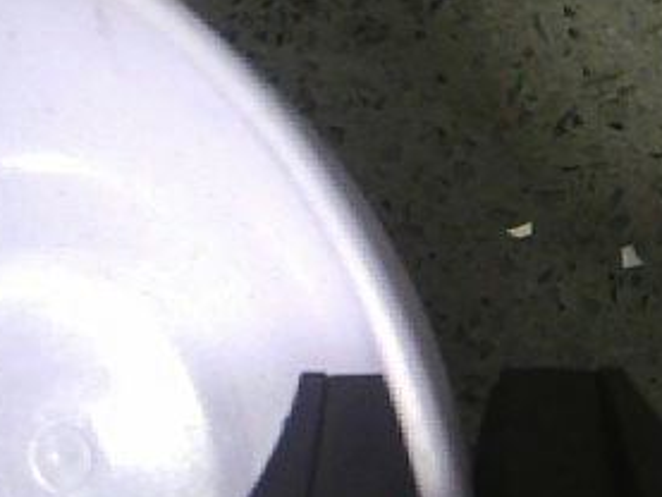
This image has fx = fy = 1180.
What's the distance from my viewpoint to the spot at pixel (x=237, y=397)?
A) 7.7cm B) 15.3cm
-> B
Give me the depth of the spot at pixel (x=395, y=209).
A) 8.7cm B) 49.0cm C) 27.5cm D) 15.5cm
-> D
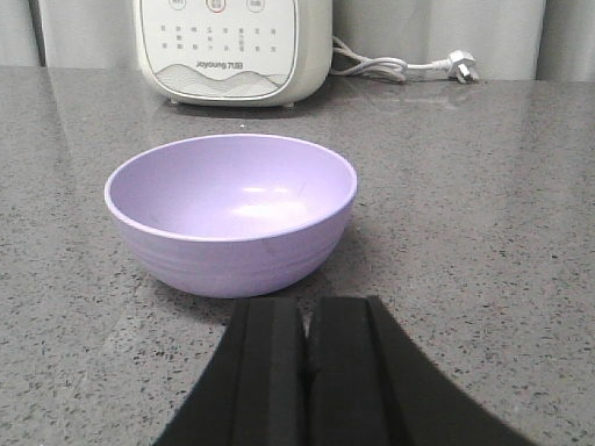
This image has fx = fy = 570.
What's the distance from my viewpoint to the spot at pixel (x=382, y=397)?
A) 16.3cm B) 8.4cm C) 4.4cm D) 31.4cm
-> B
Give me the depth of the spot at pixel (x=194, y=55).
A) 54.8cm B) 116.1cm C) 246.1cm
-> A
